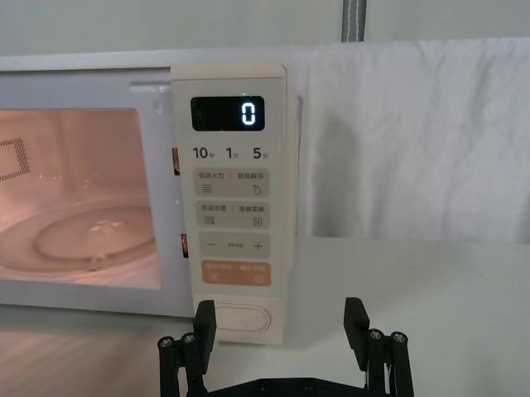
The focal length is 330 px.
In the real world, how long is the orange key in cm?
5.8 cm
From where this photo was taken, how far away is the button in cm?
29.1 cm
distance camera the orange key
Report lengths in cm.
27.4 cm
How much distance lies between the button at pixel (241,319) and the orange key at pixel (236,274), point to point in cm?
4.7 cm
